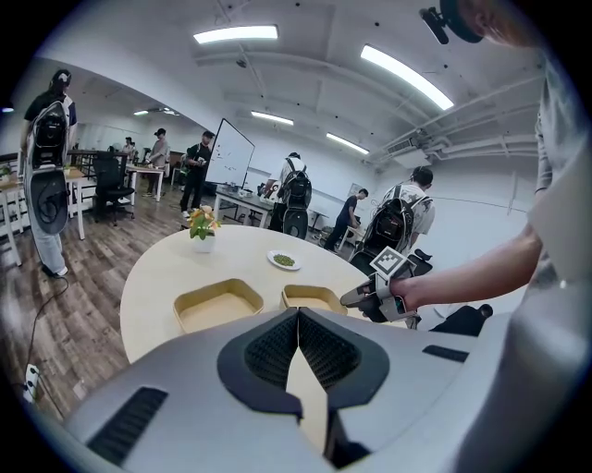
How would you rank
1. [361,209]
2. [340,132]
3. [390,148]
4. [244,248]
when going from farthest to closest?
1. [361,209]
2. [340,132]
3. [390,148]
4. [244,248]

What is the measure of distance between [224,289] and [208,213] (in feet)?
0.925

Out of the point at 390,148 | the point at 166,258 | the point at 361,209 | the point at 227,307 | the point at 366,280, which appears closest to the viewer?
the point at 227,307

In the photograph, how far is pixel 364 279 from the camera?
717mm

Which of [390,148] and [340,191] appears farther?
[340,191]

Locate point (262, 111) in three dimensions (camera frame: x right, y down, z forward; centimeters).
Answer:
(-100.7, -389.8, 331.4)

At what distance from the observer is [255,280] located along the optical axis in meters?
0.424

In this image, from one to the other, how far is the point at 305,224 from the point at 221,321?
1501mm

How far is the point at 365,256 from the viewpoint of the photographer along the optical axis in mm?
1052

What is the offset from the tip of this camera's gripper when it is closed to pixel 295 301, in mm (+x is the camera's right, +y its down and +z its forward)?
(-8, 124, 266)

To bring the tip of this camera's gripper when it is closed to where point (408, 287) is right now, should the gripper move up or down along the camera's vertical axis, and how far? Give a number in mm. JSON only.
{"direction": "down", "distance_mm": 51}

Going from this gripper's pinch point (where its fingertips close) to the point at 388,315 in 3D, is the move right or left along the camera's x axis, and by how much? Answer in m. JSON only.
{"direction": "right", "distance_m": 0.194}

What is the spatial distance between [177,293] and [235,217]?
10.006 ft

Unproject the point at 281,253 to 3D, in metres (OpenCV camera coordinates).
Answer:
(-0.065, 0.069, 0.655)

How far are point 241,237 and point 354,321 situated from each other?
68.4cm

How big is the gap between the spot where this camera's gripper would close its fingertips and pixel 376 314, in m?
0.295

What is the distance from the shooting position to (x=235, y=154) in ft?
6.812

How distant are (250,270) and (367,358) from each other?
463mm

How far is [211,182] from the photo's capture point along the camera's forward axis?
1812mm

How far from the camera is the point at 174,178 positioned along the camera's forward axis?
11.745 feet

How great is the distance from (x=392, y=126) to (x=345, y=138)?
1.538 metres

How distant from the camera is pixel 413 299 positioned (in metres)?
0.227

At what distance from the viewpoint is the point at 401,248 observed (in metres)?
0.896

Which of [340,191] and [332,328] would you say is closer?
[332,328]

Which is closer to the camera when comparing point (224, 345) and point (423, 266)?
point (224, 345)

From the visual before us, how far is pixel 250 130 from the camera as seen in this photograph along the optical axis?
407.8 cm

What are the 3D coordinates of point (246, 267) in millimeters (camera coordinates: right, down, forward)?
(-171, 100, 471)
